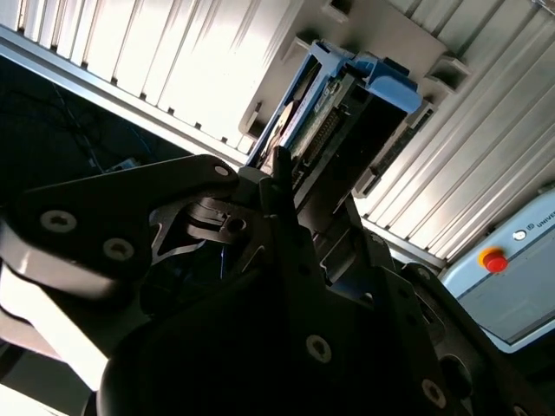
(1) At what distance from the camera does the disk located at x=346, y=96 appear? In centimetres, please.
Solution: Approx. 12.5cm.
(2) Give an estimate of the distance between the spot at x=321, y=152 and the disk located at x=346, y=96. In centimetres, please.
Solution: Approx. 2.2cm.
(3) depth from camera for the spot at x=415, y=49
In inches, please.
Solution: Approx. 15.8in.
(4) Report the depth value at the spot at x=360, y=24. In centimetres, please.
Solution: Approx. 39.3cm.
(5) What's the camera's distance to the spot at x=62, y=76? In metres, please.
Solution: Approx. 0.439m.
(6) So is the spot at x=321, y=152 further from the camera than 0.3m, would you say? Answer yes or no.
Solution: No.
